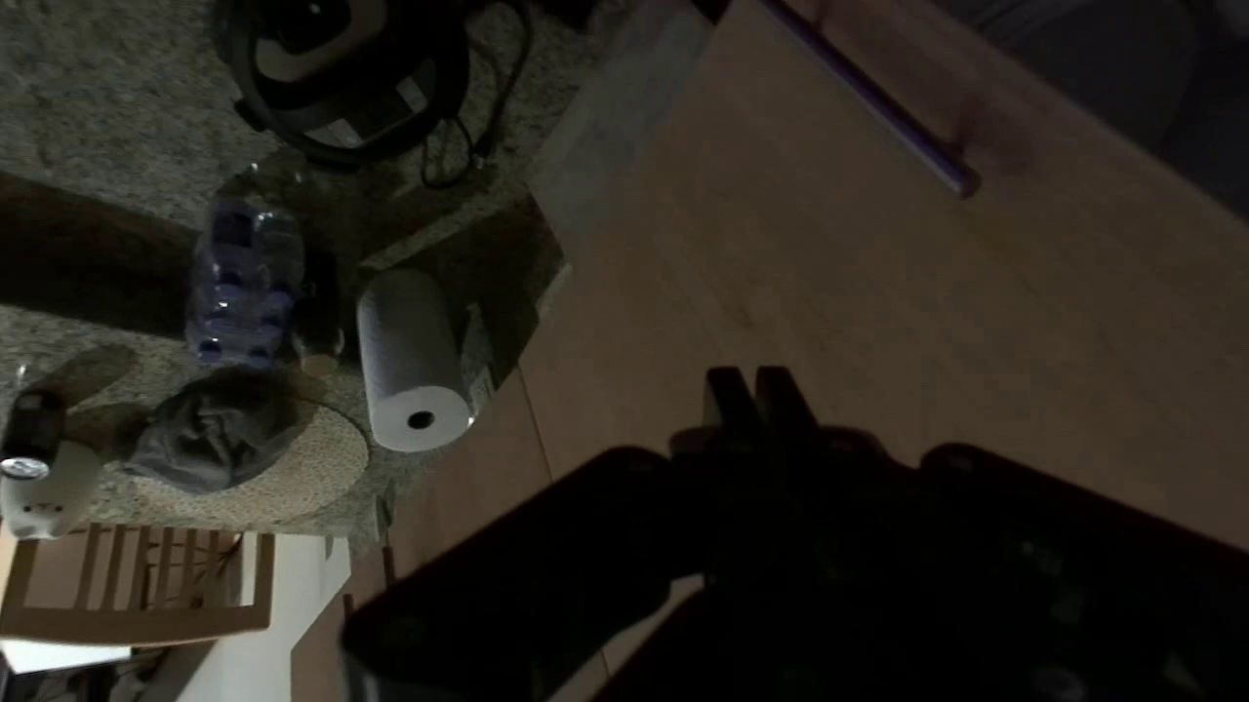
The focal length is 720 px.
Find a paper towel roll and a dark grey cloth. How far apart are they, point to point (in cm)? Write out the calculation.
Paper towel roll: at (414, 381), depth: about 106.3 cm
Dark grey cloth: at (222, 427), depth: about 110.8 cm
Offset across the image: about 31.8 cm
Depth offset = 110.8 - 106.3 = 4.5 cm
Total distance = sqrt(offset across the image^2 + depth offset^2) = sqrt(31.8^2 + 4.5^2) = 32.1 cm
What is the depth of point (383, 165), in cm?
106.3
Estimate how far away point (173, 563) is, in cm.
161.5
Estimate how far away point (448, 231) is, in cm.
118.3
